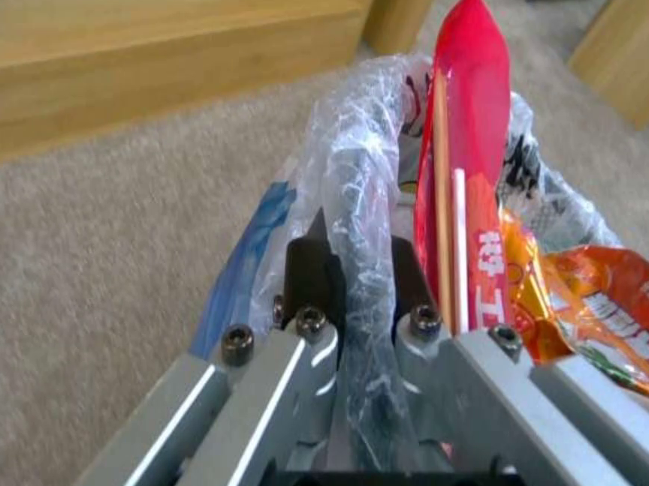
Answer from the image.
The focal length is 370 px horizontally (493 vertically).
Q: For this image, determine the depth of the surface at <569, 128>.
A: Looking through the camera, the surface at <569, 128> is about 95.6 centimeters away.
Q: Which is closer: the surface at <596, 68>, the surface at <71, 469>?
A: Of the surface at <596, 68> and the surface at <71, 469>, the shallower in depth is the surface at <71, 469>.
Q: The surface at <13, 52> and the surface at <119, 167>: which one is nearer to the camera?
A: Measured from the camera, the closer of the surface at <13, 52> and the surface at <119, 167> is the surface at <13, 52>.
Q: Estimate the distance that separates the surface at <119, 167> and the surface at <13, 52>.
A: The distance separating the surface at <119, 167> and the surface at <13, 52> is roughly 13.0 centimeters.
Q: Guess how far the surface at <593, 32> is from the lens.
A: The photo places the surface at <593, 32> at a depth of 107.9 centimeters.
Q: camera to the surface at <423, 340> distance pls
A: The camera is separated from the surface at <423, 340> by 9.5 centimeters.
